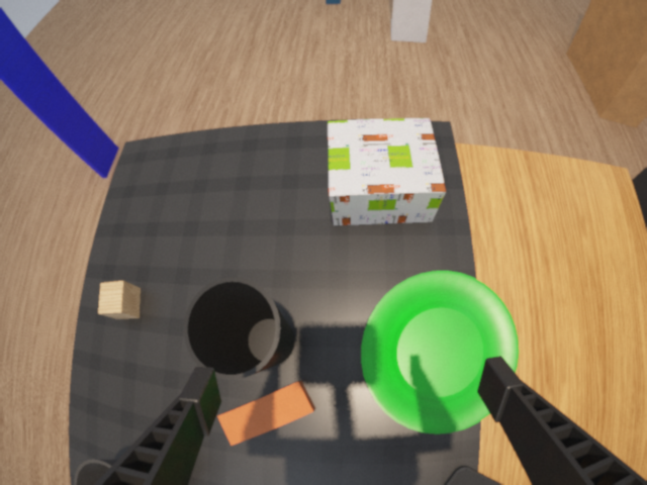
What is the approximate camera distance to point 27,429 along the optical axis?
2.977 ft

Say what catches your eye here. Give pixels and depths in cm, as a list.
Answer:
- plate (436, 350): 27.2 cm
- box (383, 172): 27.5 cm
- block (267, 413): 25.1 cm

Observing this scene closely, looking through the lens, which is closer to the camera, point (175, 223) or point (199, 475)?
point (199, 475)

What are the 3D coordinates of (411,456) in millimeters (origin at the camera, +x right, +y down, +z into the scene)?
(78, 187, 242)

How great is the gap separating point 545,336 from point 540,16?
2441 mm

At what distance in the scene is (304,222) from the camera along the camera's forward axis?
333 millimetres

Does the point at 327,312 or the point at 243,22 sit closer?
the point at 327,312

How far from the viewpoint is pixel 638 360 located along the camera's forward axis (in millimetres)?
237

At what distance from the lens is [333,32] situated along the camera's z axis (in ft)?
5.041

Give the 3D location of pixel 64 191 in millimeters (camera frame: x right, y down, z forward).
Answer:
(-1346, -265, 1343)

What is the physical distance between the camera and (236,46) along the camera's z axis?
5.163 feet

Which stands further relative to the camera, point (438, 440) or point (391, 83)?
point (391, 83)

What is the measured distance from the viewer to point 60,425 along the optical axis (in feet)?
3.013

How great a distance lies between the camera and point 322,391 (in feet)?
0.893

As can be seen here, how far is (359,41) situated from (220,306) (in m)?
1.675

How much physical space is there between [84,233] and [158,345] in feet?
4.289

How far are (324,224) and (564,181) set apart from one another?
29.7cm

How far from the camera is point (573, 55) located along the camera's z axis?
1.322 m
